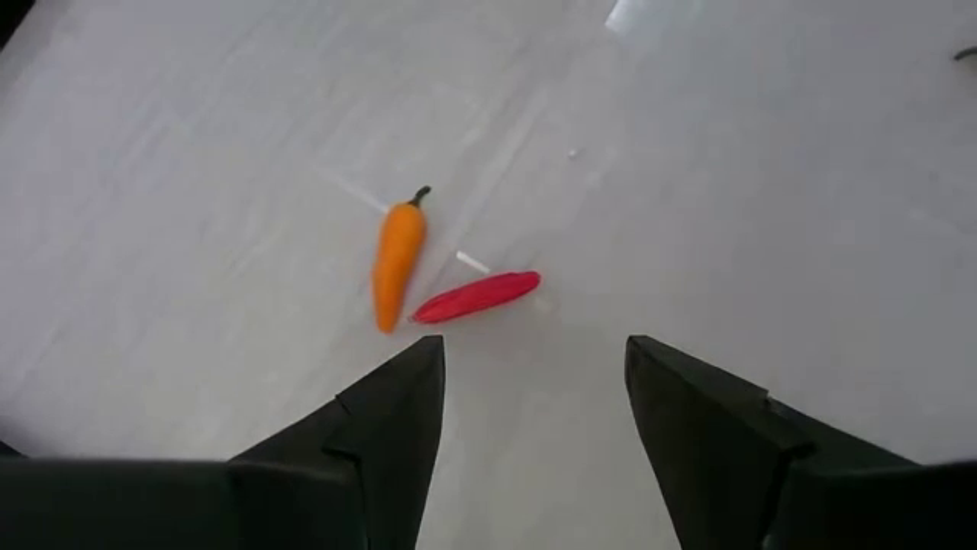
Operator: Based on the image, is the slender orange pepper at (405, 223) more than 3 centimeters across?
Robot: No
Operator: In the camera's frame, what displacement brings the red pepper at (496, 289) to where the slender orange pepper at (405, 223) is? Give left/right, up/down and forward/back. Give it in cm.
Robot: Left 3.9 centimeters, then up 2.8 centimeters, then back 0.5 centimeters
